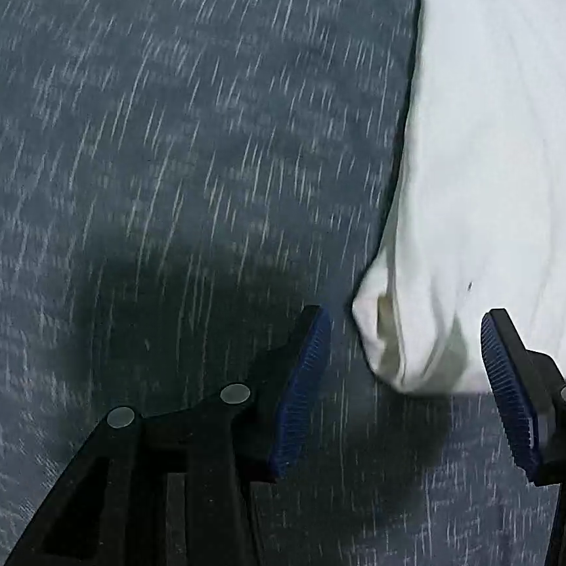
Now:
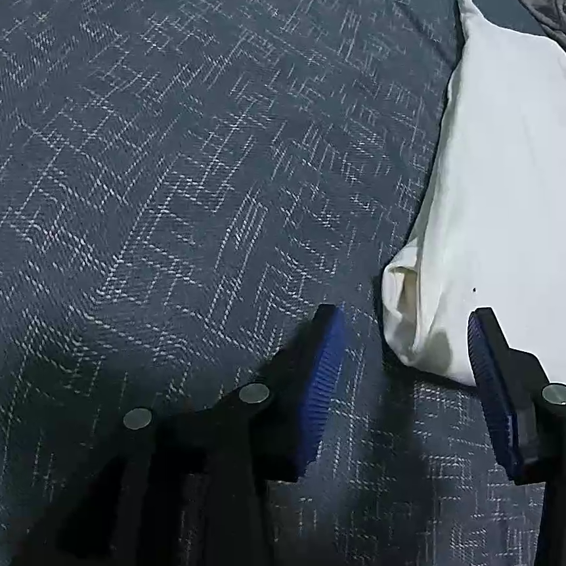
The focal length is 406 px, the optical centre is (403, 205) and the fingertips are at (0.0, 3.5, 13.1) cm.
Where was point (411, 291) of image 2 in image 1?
[388, 317]
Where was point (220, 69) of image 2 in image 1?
[124, 111]
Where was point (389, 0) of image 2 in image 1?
out of view
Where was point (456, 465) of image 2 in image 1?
[449, 471]
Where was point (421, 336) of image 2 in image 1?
[408, 363]
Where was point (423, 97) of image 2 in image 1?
[392, 46]
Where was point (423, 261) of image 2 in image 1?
[396, 284]
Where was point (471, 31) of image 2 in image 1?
out of view
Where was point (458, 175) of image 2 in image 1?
[430, 140]
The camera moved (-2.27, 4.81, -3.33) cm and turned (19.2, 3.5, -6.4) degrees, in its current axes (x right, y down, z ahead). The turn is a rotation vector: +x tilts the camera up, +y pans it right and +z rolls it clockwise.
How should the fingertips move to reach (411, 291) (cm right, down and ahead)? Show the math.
In image 1: (388, 317)
Lens distortion: small
Corrected for the turn = (388, 317) rotated by (-19.2, -3.5, 6.4) degrees = (335, 482)
Shift in y = 482 − 291 = 191 px
Pixels from centre = 482 − 205 = 277 px
Depth = (focal length × move down − pixels from centre × move ahead) / shift = (406 × 4.81 − 277 × (-3.33)) / 191 = (1952.86 − (-922.41)) / 191 = 2875.27 / 191 = 15.1 cm
Right of the camera = (x − centre x) × depth / focal length = (411 − 403) × 15.1 / 406 = 0.3 cm
Down from the camera = (y − centre y) × depth / focal length = (291 − 205) × 15.1 / 406 = 3.2 cm
From the fingertips = (right, down, depth) − fingertips = (0.3, 3.2, 15.1) − (0.0, 3.5, 13.1) = (0.3, -0.3, 2.0) cm
Between the fingers? no
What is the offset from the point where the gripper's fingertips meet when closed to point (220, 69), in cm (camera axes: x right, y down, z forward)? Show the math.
In image 1: (124, 111)
Lens distortion: noticeable, but triangulation still works here
Corrected for the turn = (124, 111) rotated by (-19.2, -3.5, 6.4) degrees = (101, 215)
Shift in y = 215 − 69 = 146 px
Pixels from centre = 215 − 205 = 10 px
Depth = (focal length × move down − pixels from centre × move ahead) / shift = (406 × 4.81 − 10 × (-3.33)) / 146 = (1952.86 − (-33.3)) / 146 = 1986.16 / 146 = 13.6 cm
Right of the camera ≈ -6.9 cm
Down from the camera ≈ -5.2 cm
From the fingertips = (right, down, depth) − fingertips = (-6.9, -5.2, 13.6) − (0.0, 3.5, 13.1) = (-6.9, -8.7, 0.5) cm
Between the fingers? no
